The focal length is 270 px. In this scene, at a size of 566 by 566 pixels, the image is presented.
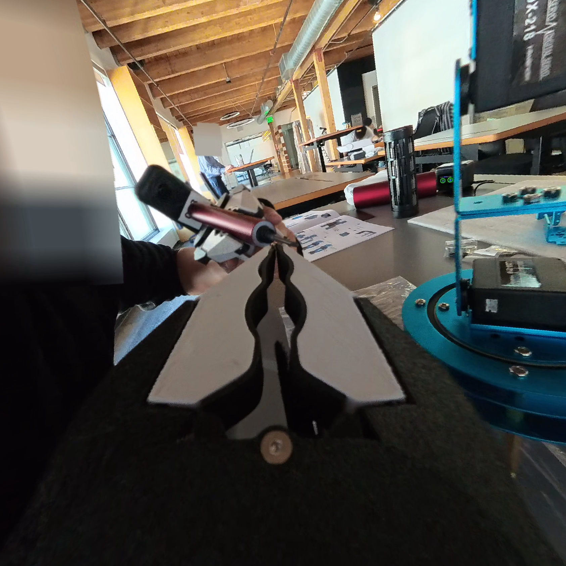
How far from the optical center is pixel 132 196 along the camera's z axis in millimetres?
4316

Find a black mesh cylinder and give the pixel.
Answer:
(401, 172)

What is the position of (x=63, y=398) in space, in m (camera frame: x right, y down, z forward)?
(-0.242, 0.127, 0.299)

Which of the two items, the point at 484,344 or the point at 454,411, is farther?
the point at 484,344

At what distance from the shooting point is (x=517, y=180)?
24.18 inches

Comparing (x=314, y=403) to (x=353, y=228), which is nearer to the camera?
(x=314, y=403)

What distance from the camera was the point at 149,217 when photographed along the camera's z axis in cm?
468.2

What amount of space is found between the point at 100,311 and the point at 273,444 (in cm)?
42.0

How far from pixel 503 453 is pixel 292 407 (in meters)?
0.138

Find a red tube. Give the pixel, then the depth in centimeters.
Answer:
(375, 193), 72.4 centimeters

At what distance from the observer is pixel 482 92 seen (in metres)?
0.108

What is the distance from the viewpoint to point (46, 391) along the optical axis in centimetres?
28.3

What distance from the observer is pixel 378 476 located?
49 millimetres

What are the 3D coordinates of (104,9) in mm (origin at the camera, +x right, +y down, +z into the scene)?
(-2346, -3587, 3387)

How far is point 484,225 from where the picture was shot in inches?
17.35

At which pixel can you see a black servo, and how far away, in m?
(521, 290), 0.137 m

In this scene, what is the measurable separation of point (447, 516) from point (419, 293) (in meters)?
0.177

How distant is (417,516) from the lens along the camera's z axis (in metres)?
0.045

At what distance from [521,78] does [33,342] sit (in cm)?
42.3

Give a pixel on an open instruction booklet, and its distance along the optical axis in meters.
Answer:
(337, 231), 0.629 meters

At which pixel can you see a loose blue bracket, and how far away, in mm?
(563, 231), 356 mm

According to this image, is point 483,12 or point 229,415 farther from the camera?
point 483,12
